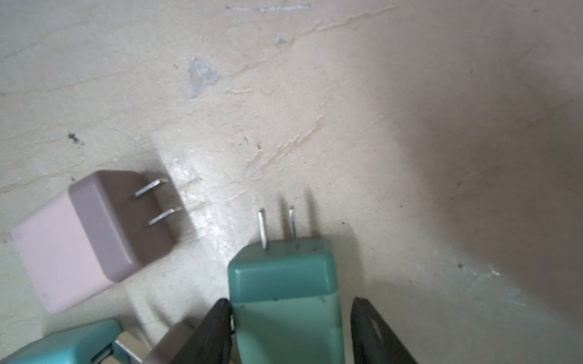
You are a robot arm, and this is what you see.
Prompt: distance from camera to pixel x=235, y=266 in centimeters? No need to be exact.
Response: Judging by eye, pixel x=235, y=266 is 9 centimetres from the camera.

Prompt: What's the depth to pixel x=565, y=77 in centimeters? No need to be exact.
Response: The distance from the camera to pixel x=565, y=77 is 10 centimetres.

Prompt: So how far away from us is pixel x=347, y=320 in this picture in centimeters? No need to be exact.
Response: Pixel x=347, y=320 sits 11 centimetres from the camera.

